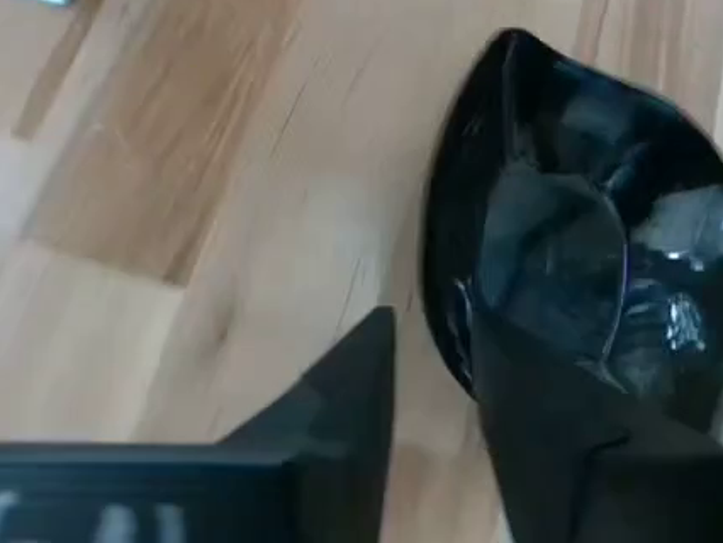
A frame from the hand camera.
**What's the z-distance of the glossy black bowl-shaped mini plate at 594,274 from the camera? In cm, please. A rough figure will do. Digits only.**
11

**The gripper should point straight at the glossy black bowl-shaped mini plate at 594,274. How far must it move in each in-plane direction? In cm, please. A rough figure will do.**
3 right, then 1 up

